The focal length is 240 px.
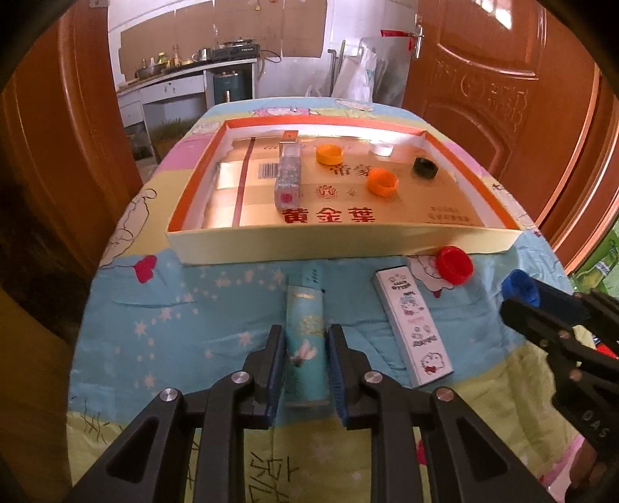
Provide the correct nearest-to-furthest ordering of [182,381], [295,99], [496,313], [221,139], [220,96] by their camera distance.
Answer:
[182,381], [496,313], [221,139], [295,99], [220,96]

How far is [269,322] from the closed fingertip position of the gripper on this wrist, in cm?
2.2

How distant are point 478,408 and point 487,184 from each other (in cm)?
33.8

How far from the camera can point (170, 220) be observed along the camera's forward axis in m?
0.135

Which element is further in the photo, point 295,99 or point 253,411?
point 295,99

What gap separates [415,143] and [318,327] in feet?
1.084

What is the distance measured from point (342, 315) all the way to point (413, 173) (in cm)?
20.1

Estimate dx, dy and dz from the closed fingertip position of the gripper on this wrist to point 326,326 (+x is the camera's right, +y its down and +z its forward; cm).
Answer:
(1.1, -0.3, 0.4)

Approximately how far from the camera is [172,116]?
1401mm

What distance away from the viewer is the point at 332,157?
224mm

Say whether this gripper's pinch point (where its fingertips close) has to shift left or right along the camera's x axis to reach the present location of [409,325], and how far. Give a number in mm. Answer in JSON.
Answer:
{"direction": "right", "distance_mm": 59}

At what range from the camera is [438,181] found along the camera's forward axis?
239mm

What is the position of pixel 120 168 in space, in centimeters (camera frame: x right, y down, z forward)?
(-19.7, -10.7, 17.5)

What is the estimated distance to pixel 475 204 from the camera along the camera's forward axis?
22.0 centimetres

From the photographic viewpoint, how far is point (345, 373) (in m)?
0.083

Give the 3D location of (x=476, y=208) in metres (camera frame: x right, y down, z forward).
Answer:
(0.196, -0.071, 0.217)

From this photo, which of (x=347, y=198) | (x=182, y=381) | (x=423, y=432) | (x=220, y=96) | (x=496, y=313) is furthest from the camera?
(x=220, y=96)

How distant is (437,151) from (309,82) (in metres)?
1.889

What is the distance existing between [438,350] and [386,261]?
0.241 feet

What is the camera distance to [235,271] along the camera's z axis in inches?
6.04

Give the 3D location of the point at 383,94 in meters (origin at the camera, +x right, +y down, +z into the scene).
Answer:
(0.529, -1.220, 1.249)

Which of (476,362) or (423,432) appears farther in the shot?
(476,362)

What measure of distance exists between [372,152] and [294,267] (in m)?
0.202

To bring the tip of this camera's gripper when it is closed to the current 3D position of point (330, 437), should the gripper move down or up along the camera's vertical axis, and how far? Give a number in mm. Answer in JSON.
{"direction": "down", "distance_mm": 49}

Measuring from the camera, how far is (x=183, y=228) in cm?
15.3

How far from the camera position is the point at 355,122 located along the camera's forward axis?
0.284 metres

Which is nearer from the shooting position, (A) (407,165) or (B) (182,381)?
(B) (182,381)
